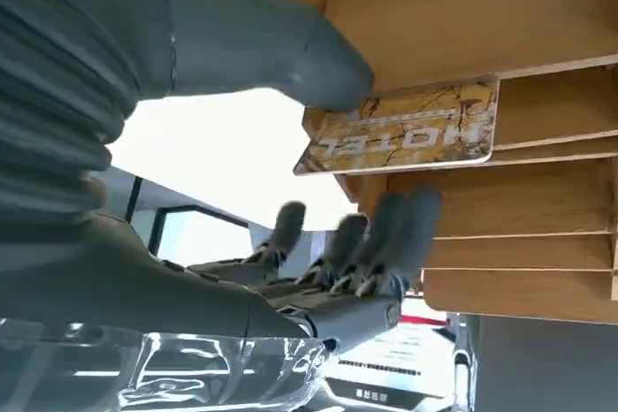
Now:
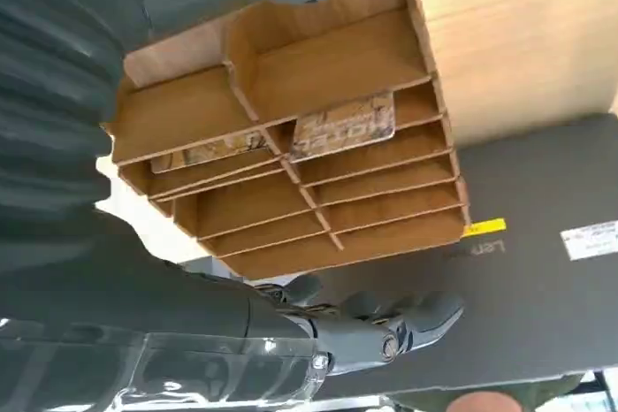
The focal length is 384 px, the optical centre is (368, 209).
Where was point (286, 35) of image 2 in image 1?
out of view
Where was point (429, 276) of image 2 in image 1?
out of view
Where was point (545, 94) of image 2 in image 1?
out of view
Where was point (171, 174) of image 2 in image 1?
hidden
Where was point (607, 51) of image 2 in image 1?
out of view
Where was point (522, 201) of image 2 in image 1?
out of view
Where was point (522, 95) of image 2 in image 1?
out of view
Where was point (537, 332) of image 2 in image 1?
out of view
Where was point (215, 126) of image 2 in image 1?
[523, 46]
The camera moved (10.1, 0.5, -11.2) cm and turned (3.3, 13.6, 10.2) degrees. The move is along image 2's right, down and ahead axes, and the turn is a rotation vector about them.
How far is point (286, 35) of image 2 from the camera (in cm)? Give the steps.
Same point in image 1: out of view, so can't triangulate
Depth ≈ 23.1 cm
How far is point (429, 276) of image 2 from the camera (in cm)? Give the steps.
Same point in image 1: out of view, so can't triangulate
Depth ≈ 39.1 cm
